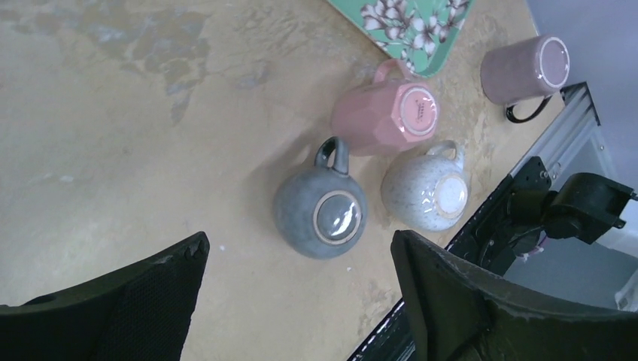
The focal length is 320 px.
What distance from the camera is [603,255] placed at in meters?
0.673

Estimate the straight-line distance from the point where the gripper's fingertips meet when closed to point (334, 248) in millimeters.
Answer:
173

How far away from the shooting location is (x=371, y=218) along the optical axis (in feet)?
1.422

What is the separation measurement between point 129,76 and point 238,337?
0.298 meters

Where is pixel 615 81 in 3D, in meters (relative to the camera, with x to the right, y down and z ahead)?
(0.525, -0.183, 0.576)

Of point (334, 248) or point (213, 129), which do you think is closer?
point (334, 248)

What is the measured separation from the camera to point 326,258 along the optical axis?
325 mm

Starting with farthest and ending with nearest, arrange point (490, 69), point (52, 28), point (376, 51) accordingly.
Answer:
1. point (490, 69)
2. point (376, 51)
3. point (52, 28)

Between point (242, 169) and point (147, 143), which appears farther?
point (242, 169)

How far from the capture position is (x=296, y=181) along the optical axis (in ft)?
1.050

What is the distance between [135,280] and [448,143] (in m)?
0.421

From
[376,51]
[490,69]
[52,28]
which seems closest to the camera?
[52,28]

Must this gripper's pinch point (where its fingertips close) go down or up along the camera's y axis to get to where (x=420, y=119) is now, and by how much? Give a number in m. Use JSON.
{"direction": "up", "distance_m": 0.089}

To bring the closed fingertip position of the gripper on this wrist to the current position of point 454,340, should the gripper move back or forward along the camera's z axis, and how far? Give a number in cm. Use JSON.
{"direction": "back", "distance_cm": 5.2}

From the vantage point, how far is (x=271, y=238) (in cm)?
37.6

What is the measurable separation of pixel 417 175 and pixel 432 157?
0.034 meters

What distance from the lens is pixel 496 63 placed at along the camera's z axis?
486 millimetres

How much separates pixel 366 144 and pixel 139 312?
29.6 cm

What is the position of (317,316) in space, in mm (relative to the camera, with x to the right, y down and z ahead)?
(-8, 167, 407)

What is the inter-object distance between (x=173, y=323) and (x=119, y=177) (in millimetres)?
248

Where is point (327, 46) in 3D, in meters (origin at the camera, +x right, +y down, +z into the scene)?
(0.005, -0.168, 0.394)

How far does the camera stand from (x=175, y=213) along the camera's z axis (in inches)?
13.04

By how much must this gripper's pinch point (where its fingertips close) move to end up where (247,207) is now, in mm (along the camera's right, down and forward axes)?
(-77, 1, 214)

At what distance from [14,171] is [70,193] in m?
0.043

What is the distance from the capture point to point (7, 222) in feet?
0.903

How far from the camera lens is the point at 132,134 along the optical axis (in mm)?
311

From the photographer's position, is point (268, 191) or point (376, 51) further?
point (376, 51)
